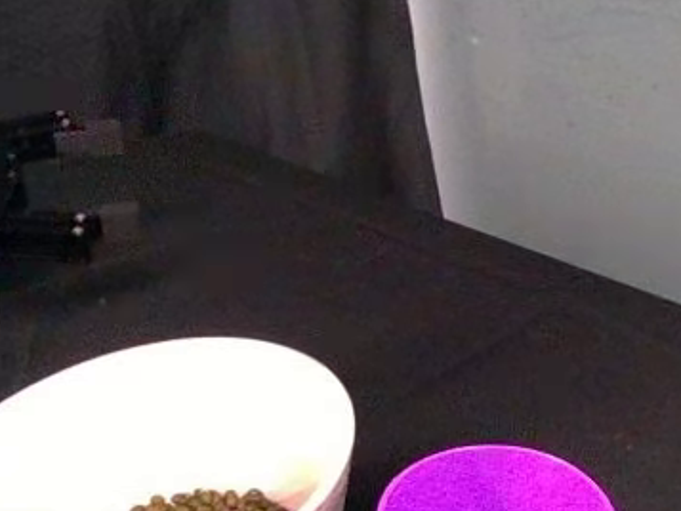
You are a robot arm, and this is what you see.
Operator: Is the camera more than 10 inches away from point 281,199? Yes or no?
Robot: yes
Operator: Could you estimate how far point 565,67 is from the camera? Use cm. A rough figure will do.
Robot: about 78 centimetres
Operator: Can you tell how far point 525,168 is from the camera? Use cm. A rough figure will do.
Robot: about 88 centimetres
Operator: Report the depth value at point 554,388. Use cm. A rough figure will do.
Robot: about 37 centimetres
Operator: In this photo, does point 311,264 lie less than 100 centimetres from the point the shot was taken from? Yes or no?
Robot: yes
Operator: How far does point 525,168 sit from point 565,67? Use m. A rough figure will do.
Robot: about 0.14 metres
